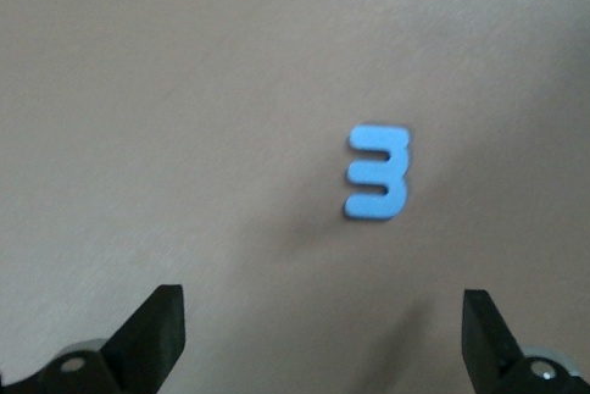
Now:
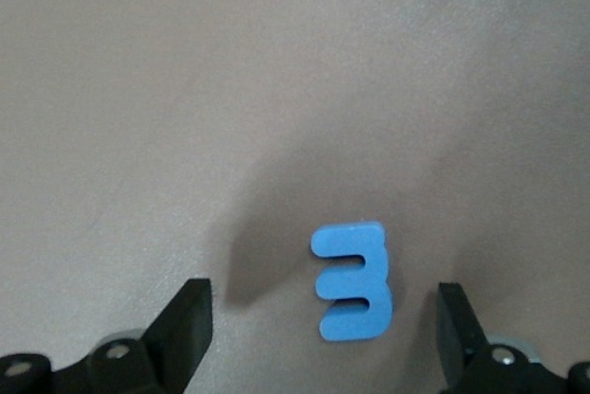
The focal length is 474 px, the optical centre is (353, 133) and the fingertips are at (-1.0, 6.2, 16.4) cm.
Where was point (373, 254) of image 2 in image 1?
[397, 152]
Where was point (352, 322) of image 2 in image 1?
[373, 203]
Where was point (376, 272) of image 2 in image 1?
[397, 166]
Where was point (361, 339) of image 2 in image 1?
[378, 218]
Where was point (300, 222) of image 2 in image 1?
[341, 119]
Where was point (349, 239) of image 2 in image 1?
[379, 138]
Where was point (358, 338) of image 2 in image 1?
[376, 216]
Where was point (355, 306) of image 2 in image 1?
[377, 190]
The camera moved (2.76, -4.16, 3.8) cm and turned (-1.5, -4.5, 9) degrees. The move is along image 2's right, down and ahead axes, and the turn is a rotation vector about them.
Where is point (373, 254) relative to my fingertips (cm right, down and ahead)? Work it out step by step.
In image 1: (397, 152)
Lens distortion: small
With the camera's turn undone = (397, 152) rotated by (1.5, 4.5, -9) degrees = (436, 130)
Disparity in y = 130 − 254 = -124 px
Pixels from centre = 130 − 133 = -3 px
Depth = (focal length × move down − pixels from centre × move ahead) ÷ disparity = (474 × (-4.16) − (-3) × 3.8) ÷ (-124) = (-1971.84 − (-11.4)) ÷ (-124) = -1960.44 ÷ (-124) = 15.8 cm
Right of the camera = (x − centre x) × depth ÷ focal length = (373 − 353) × 15.8 ÷ 474 = 0.7 cm
Down from the camera = (y − centre y) × depth ÷ focal length = (254 − 133) × 15.8 ÷ 474 = 4.0 cm
From the fingertips = (right, down, depth) − fingertips = (0.7, 4.0, 15.8) − (-1.0, 6.2, 16.4) = (1.7, -2.2, -0.6) cm
If I closed now, would that point be between the fingertips? no
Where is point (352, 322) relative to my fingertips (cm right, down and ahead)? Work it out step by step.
In image 1: (373, 203)
Lens distortion: small
With the camera's turn undone = (373, 203) rotated by (1.5, 4.5, -9) degrees = (420, 184)
Disparity in y = 184 − 322 = -138 px
Pixels from centre = 184 − 133 = 51 px
Depth = (focal length × move down − pixels from centre × move ahead) ÷ disparity = (474 × (-4.16) − 51 × 3.8) ÷ (-138) = (-1971.84 − 193.8) ÷ (-138) = -2165.64 ÷ (-138) = 15.7 cm
Right of the camera = (x − centre x) × depth ÷ focal length = (352 − 353) × 15.7 ÷ 474 = 0.0 cm
Down from the camera = (y − centre y) × depth ÷ focal length = (322 − 133) × 15.7 ÷ 474 = 6.3 cm
From the fingertips = (right, down, depth) − fingertips = (0.0, 6.3, 15.7) − (-1.0, 6.2, 16.4) = (1.0, 0.1, -0.7) cm
If I closed now, would that point be between the fingertips? yes
